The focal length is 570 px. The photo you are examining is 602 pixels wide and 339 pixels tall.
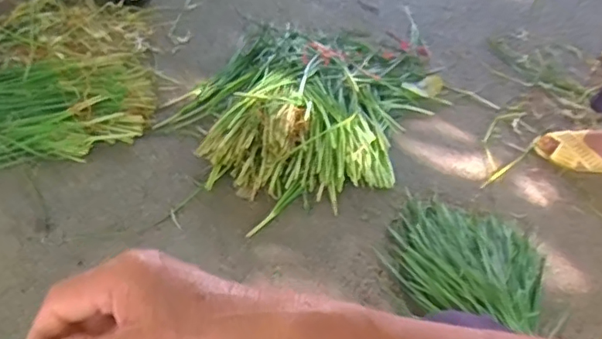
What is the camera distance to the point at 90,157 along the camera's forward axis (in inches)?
43.79

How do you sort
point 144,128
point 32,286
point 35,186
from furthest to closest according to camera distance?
point 144,128, point 35,186, point 32,286

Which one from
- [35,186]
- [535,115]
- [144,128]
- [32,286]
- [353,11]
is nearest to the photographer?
[32,286]

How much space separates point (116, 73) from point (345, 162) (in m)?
0.541

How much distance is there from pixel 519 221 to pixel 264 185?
49.3 centimetres

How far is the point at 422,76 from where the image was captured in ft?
4.548

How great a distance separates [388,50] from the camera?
4.744ft

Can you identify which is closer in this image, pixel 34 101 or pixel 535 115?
pixel 34 101

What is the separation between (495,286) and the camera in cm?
90.9

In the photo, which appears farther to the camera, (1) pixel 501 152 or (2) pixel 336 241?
(1) pixel 501 152

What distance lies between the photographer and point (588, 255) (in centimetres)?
105.6

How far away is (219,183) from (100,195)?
8.51 inches

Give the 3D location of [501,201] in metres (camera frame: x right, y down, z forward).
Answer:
(0.394, 0.063, 1.130)

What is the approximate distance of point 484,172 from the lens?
46.45 inches

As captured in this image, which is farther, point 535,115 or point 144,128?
point 535,115

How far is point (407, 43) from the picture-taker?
1479 millimetres

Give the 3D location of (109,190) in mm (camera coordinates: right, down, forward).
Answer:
(-350, 37, 1049)

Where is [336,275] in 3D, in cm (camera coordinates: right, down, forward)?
(6.1, 17.9, 97.4)

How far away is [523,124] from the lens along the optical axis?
4.234ft

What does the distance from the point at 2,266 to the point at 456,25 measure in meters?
1.217

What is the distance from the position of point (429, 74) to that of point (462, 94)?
97 millimetres

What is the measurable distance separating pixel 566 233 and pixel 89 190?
0.901m

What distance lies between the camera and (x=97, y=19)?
4.617 feet
